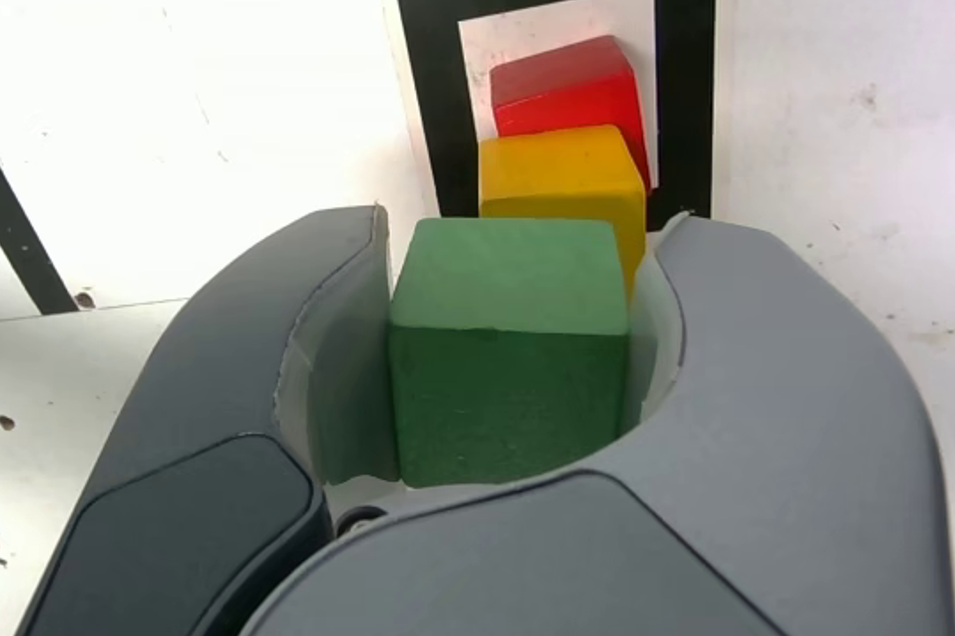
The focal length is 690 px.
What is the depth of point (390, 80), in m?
0.239
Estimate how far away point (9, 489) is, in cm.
38.9
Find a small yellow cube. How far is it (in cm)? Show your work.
Pixel: (573, 170)
Endpoints: (481, 211), (644, 211)
Apparent size = 644 - 481 = 163 px
Physical size: about 3.9 cm
Depth = focal length * physical size / apparent size = 690 * 3.9 / 163 = 16.5 cm
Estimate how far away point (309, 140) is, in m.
0.254
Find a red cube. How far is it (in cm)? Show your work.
Pixel: (573, 85)
Endpoints: (500, 134), (640, 111)
Apparent size = sqrt((640 - 500)^2 + (134 - 111)^2) = 142 px
Physical size: about 3.9 cm
Depth = focal length * physical size / apparent size = 690 * 3.9 / 142 = 19.0 cm
